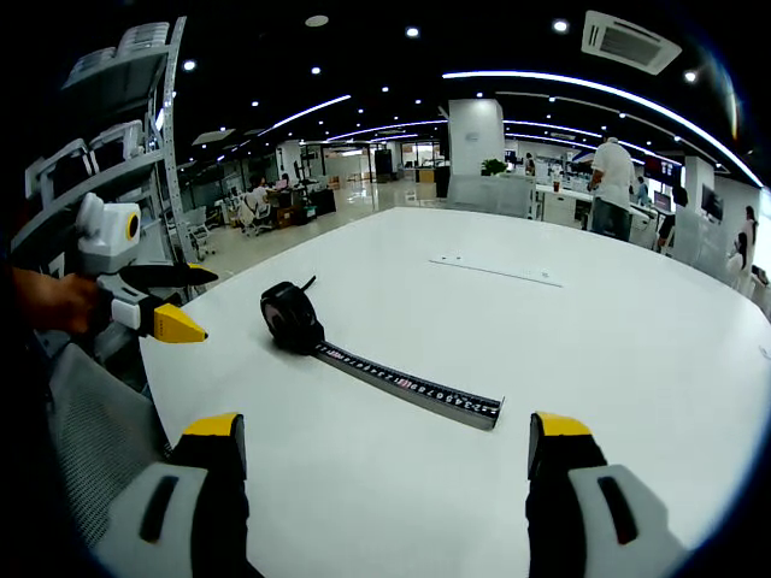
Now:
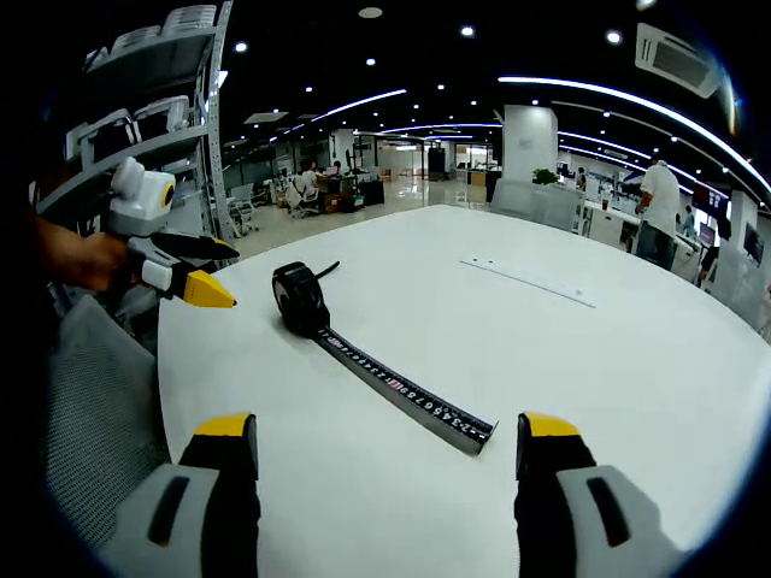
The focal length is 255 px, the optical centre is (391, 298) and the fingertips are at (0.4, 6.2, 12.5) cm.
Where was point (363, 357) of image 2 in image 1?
[366, 363]
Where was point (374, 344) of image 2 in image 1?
[371, 350]
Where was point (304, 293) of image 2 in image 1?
[298, 312]
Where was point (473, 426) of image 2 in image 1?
[484, 405]
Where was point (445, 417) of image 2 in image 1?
[457, 402]
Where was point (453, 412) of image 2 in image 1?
[463, 397]
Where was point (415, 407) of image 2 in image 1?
[427, 399]
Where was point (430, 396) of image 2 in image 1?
[439, 387]
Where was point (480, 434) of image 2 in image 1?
[491, 410]
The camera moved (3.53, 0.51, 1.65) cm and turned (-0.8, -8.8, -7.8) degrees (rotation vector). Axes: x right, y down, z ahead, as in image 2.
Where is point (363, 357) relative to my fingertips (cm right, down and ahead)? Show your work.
Same point in image 1: (366, 363)
Lens distortion: small
Without the rotation = (366, 363) rotated by (0.8, 8.8, 7.8) degrees = (397, 358)
Shift in x = 397 - 363 = 34 px
Pixels from centre = 397 - 391 = 6 px
Depth = (focal length × move right - pixels from centre × move ahead) / shift = (255 × 3.53 - 6 × 1.65) / 34 = (900.15 - 9.9) / 34 = 890.25 / 34 = 26.2 cm
Right of the camera = (x - centre x) × depth / focal length = (363 - 391) × 26.2 / 255 = -2.9 cm
Down from the camera = (y - centre y) × depth / focal length = (357 - 298) × 26.2 / 255 = 6.1 cm
From the fingertips = (right, down, depth) - fingertips = (-2.9, 6.1, 26.2) - (0.4, 6.2, 12.5) = (-3.3, -0.1, 13.7) cm
Between the fingers? no
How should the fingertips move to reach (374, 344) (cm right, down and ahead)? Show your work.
Same point in image 1: (371, 350)
Lens distortion: small
Without the rotation = (371, 350) rotated by (0.8, 8.8, 7.8) degrees = (404, 346)
Shift in x = 404 - 374 = 30 px
Pixels from centre = 404 - 391 = 13 px
Depth = (focal length × move right - pixels from centre × move ahead) / shift = (255 × 3.53 - 13 × 1.65) / 30 = (900.15 - 21.45) / 30 = 878.7 / 30 = 29.3 cm
Right of the camera ≈ -2.0 cm
Down from the camera ≈ 5.5 cm
From the fingertips = (right, down, depth) - fingertips = (-2.0, 5.5, 29.3) - (0.4, 6.2, 12.5) = (-2.4, -0.7, 16.8) cm
Between the fingers? no
